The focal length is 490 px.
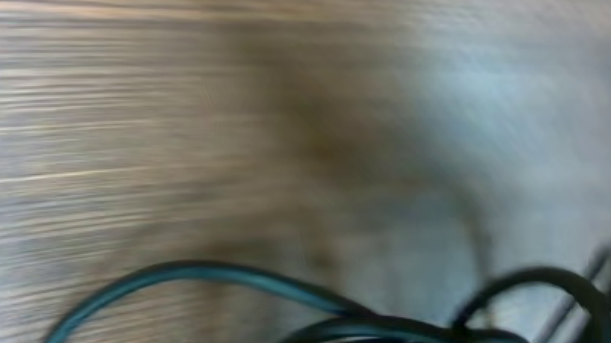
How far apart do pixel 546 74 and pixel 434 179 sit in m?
0.072

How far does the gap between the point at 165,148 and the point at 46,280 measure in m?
0.056

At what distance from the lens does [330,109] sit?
0.592 ft

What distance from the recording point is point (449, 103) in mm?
202

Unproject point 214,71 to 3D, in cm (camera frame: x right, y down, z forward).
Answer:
(-3.0, -3.2, 16.2)

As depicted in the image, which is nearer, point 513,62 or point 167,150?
point 167,150

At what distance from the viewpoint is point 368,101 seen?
0.611 ft

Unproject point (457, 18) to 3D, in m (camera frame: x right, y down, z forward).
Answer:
(0.059, -0.060, 0.196)

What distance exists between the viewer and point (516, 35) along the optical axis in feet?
0.687

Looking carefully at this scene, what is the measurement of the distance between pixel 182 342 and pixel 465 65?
0.502 feet

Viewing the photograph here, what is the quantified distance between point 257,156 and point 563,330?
0.195 metres

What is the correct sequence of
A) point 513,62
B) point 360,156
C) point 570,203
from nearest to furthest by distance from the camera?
point 360,156 < point 513,62 < point 570,203

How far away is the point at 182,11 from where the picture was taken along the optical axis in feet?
0.508

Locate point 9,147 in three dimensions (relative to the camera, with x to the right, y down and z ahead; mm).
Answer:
(-86, -7, 141)

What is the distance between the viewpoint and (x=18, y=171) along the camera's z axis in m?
0.143

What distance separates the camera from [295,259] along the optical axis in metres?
0.185

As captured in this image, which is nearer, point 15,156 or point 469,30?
point 15,156

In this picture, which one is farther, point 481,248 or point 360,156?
point 481,248

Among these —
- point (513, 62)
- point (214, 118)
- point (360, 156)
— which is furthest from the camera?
point (513, 62)

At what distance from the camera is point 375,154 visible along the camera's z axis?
0.628 ft

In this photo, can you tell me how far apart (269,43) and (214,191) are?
0.053m

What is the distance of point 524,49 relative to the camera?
0.213m
